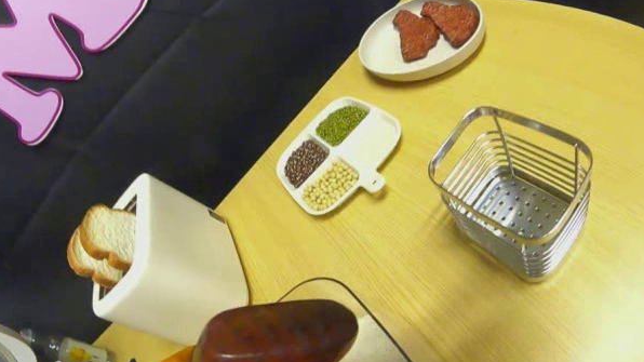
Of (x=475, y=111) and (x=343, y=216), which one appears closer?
(x=475, y=111)

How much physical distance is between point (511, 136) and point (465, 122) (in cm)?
11.1

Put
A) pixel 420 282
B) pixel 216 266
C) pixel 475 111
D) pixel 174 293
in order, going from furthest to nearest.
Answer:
pixel 216 266
pixel 174 293
pixel 420 282
pixel 475 111

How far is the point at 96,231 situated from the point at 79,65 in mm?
349

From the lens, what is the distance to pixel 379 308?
0.290 metres

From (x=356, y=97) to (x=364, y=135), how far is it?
3.95 inches

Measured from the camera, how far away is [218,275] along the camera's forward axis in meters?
0.365

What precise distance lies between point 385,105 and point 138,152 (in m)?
0.424

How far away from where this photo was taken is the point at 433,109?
15.04 inches

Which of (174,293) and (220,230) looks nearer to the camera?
(174,293)

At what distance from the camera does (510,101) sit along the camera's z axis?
31.9cm

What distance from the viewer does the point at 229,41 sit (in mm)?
566

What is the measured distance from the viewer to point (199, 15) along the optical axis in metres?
0.521

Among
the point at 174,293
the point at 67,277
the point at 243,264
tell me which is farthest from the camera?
the point at 67,277

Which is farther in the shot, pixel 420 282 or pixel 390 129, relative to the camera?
pixel 390 129

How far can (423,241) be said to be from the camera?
30.7 cm

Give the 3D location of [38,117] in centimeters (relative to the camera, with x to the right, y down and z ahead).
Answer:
(-46.6, -13.4, 43.4)

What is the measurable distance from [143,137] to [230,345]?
0.578m

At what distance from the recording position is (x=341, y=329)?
7.6 centimetres

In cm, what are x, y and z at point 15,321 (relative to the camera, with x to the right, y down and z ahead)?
(-64.9, 36.3, 48.2)

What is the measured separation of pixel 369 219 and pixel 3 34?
2.129 feet

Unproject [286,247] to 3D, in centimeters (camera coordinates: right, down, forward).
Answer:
(-4.0, 9.1, 41.0)

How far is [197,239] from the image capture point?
0.391 meters
